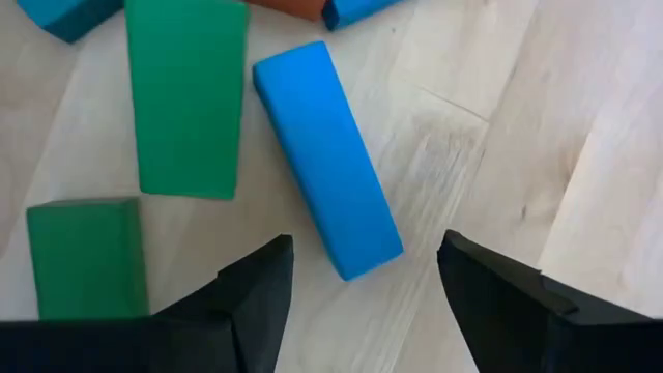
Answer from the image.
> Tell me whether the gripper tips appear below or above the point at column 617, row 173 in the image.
In the image, the gripper tips are below the point at column 617, row 173.
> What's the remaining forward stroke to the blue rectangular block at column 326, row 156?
About 0.8cm, forward only.
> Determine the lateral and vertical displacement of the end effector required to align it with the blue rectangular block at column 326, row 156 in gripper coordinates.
Move the gripper 1.3cm left and 2.7cm up.
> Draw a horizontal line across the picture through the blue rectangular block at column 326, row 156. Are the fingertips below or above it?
In the picture, the fingertips are below the blue rectangular block at column 326, row 156.
